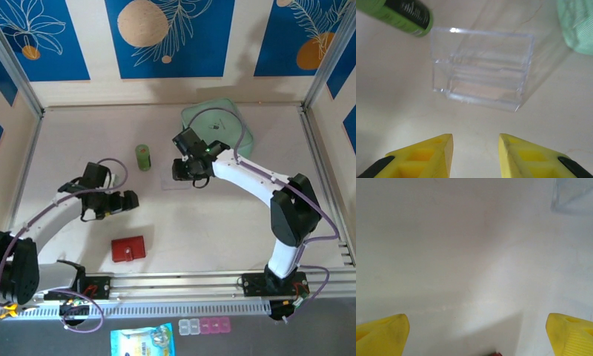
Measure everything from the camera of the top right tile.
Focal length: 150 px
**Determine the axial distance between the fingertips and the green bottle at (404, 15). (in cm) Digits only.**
11.6

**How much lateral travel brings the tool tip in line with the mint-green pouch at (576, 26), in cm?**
right: 9.5

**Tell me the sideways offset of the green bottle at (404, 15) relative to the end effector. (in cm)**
left: 8.2

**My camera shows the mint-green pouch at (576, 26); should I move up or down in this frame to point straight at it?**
up

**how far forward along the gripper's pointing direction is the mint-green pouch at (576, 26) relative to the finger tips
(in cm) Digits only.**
8.1

